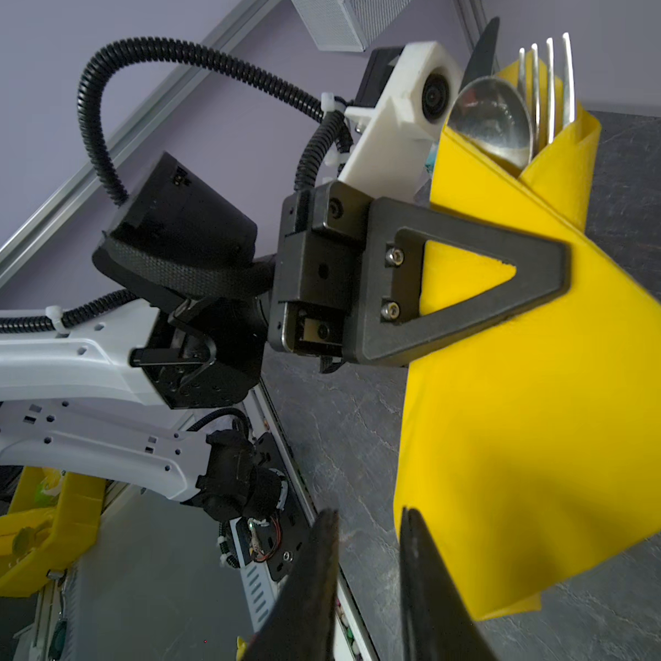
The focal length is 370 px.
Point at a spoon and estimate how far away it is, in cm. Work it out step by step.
Location: (491, 123)
Edge pixels: (460, 94), (531, 138)
Span in the image = √((531 − 460)² + (138 − 94)²) = 84 px
Physical span ≈ 3.1 cm
Depth = focal length × physical span ÷ span in the image = 370 × 3.1 ÷ 84 = 13.7 cm
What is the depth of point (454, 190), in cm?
14.3
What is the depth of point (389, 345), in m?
0.144
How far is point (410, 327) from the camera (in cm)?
14.1
